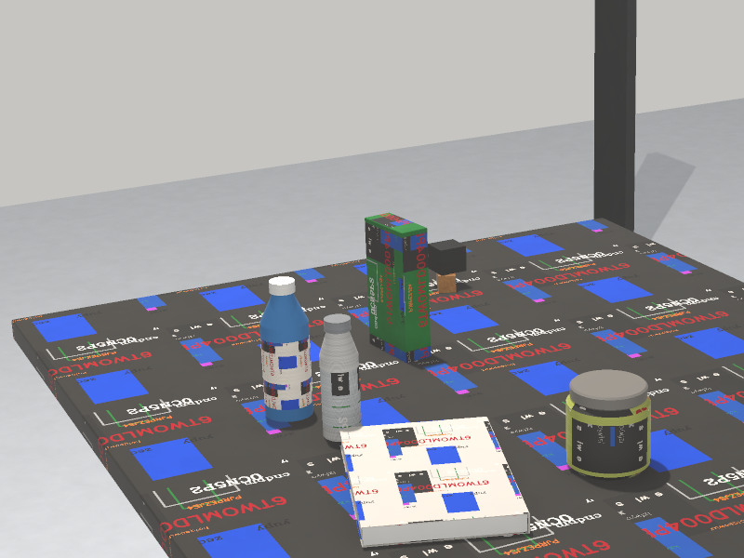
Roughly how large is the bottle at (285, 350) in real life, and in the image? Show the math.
Physical span ≈ 17.0 cm
Endpoints: (281, 276), (289, 421)
Apparent span = √((289 - 281)² + (421 - 276)²) = 145 px
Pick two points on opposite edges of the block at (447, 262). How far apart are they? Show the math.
Physical span ≈ 4.8 cm
Endpoints: (446, 240), (448, 274)
Apparent span = √((448 - 446)² + (274 - 240)²) = 34 px
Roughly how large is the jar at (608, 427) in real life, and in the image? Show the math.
Physical span ≈ 11.8 cm
Endpoints: (608, 370), (608, 479)
Apparent span = 479 - 370 = 109 px
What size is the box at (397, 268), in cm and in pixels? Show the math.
Physical span ≈ 18.3 cm
Endpoints: (395, 214), (401, 359)
Apparent span = √((401 - 395)² + (359 - 214)²) = 145 px
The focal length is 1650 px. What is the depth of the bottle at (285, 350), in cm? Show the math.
Depth = focal length × physical span / apparent span = 1650 × 17.0 / 145 = 193.4 cm
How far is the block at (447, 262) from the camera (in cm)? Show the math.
Depth = focal length × physical span / apparent span = 1650 × 4.8 / 34 = 232.9 cm
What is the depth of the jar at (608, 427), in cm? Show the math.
Depth = focal length × physical span / apparent span = 1650 × 11.8 / 109 = 178.6 cm
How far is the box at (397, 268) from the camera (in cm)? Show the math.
Depth = focal length × physical span / apparent span = 1650 × 18.3 / 145 = 208.2 cm
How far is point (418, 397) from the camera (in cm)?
196.5
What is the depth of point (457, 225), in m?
5.765
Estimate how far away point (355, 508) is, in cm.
168.0
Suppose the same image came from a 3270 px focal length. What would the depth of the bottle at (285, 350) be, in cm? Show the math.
Depth = focal length × physical span / apparent span = 3270 × 17.0 / 145 = 383.4 cm
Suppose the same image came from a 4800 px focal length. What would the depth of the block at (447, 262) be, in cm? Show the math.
Depth = focal length × physical span / apparent span = 4800 × 4.8 / 34 = 677.6 cm
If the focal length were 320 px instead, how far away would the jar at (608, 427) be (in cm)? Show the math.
Depth = focal length × physical span / apparent span = 320 × 11.8 / 109 = 34.6 cm
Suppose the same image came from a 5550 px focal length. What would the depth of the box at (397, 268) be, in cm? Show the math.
Depth = focal length × physical span / apparent span = 5550 × 18.3 / 145 = 700.4 cm
